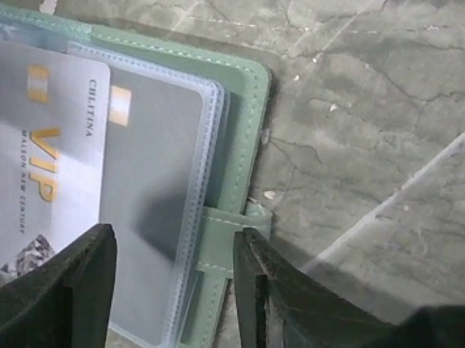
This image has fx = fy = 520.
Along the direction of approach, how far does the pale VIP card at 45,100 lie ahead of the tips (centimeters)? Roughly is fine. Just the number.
4
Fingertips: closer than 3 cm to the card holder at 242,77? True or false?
False
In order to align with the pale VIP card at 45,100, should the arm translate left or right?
left
